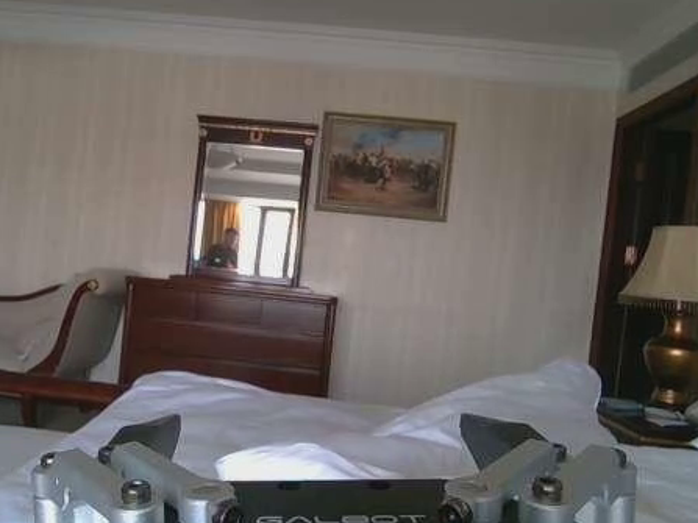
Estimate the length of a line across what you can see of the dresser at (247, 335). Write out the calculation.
Real size ≈ 110.1 cm
Endpoints: (124, 331), (331, 339)
Apparent size = √((331 - 124)² + (339 - 331)²) = 207 px
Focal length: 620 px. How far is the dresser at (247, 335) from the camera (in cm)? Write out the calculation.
Distance from the camera = focal length · real size / apparent size = 620 · 110.1 / 207 = 329.8 cm
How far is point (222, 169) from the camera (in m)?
3.651
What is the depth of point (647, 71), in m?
3.227
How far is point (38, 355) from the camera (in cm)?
307.4
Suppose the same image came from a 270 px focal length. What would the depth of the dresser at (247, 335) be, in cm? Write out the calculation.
Distance from the camera = focal length · real size / apparent size = 270 · 110.1 / 207 = 143.6 cm
